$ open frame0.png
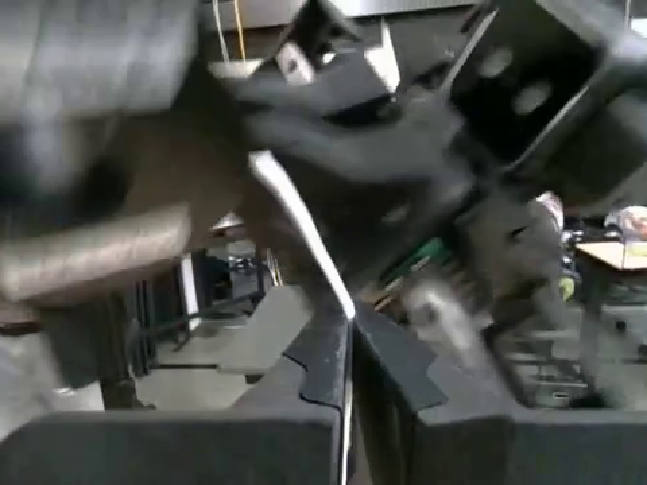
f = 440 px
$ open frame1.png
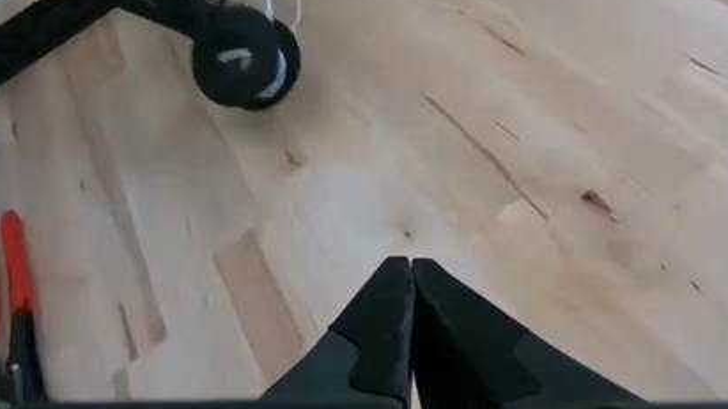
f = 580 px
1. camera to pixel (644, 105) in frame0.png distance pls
116 millimeters
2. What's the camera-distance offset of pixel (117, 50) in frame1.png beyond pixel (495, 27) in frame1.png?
149 millimeters
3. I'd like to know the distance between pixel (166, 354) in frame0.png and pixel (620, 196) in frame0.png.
3385 millimeters
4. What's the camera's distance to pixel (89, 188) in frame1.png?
452 millimeters
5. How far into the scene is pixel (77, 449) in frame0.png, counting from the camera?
34 millimeters
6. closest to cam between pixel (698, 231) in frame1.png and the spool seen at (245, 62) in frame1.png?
pixel (698, 231) in frame1.png
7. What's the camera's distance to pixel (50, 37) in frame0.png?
69 millimeters
